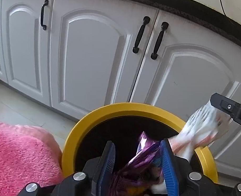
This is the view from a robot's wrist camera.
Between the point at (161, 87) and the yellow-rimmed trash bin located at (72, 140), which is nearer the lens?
The yellow-rimmed trash bin located at (72, 140).

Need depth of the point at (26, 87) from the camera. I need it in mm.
About 830 mm.

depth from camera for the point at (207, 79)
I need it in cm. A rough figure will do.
About 47 cm.

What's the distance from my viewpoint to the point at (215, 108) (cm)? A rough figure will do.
About 18 cm.

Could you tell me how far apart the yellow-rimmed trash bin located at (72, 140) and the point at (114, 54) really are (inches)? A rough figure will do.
About 15 in.

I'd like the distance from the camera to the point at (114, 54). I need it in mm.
About 543 mm.

